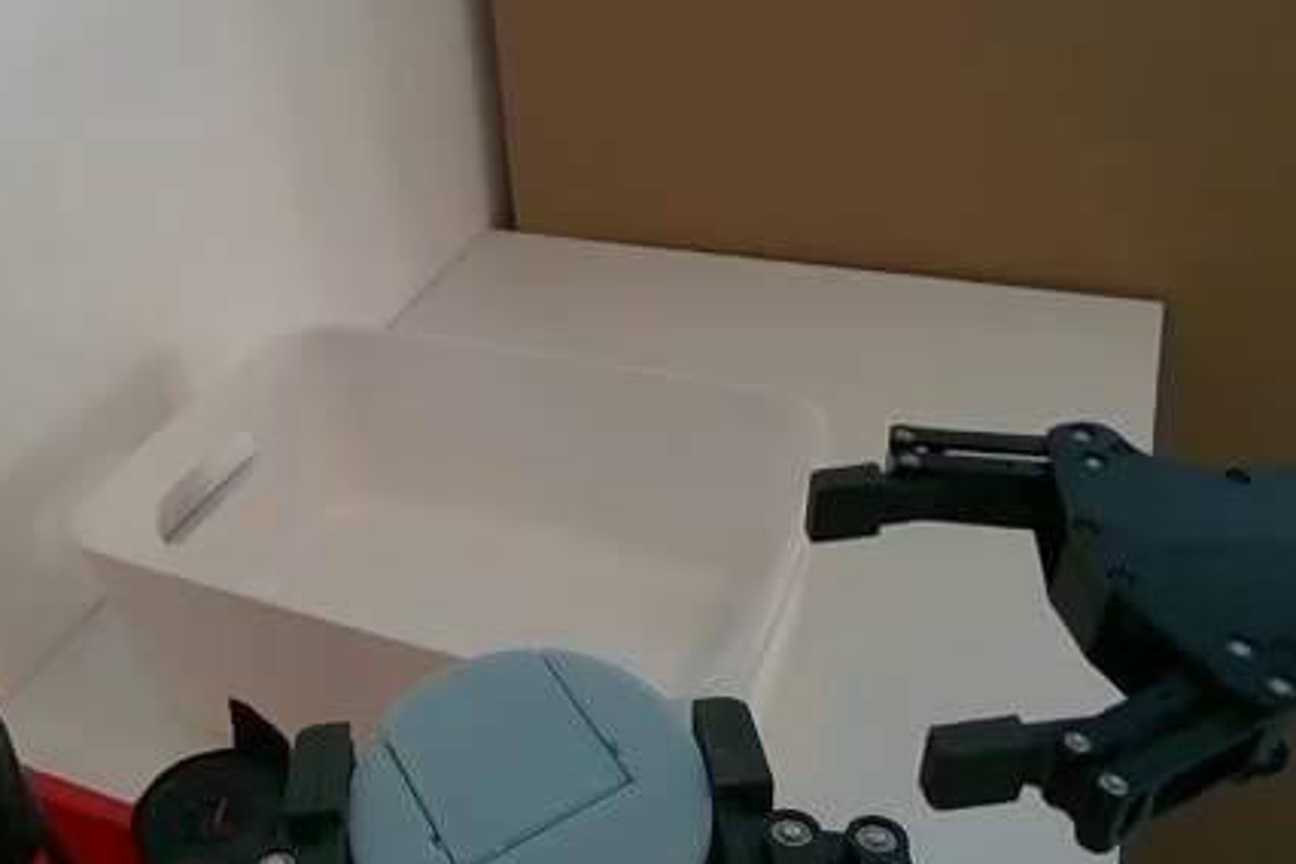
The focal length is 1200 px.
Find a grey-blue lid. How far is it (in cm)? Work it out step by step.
Position in the image: (527, 795)
Edges: (354, 842), (709, 816)
Span in pixels = sqrt((709 - 354)^2 + (842 - 816)^2) = 356 px
Physical span: about 4.9 cm
Distance = focal length * physical span / span in pixels = 1200 * 4.9 / 356 = 16.5 cm
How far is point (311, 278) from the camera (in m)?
0.78
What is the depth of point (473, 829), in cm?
16.4
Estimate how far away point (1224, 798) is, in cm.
99.1
